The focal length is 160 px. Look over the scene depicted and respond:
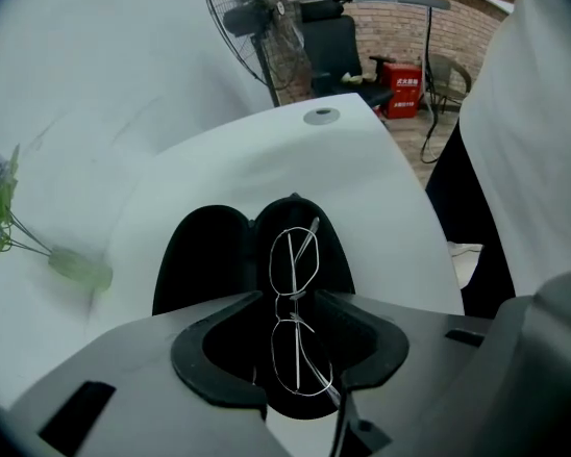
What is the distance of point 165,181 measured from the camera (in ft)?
0.933

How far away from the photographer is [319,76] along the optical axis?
0.720 meters

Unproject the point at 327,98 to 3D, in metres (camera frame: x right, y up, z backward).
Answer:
(0.090, 0.273, -0.263)

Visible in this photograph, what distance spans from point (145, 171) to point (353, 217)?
0.567m

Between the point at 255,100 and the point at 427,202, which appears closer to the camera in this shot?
the point at 427,202

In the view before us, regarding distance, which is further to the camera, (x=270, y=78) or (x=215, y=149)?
(x=270, y=78)

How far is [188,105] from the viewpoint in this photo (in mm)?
497

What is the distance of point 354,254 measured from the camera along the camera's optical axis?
0.431ft

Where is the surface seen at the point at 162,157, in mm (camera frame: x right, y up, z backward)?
(-367, 203, -366)

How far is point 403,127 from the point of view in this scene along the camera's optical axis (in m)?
1.103

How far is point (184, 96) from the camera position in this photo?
1.546 ft

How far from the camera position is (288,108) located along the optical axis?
27.9 centimetres

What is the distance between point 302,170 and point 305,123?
0.386ft

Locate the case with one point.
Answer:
(203,257)

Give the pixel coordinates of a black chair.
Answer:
[327,43]

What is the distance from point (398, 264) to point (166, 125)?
2.402ft

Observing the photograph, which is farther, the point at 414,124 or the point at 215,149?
the point at 414,124

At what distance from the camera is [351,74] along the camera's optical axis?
864 millimetres

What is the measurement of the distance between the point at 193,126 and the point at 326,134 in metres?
0.647
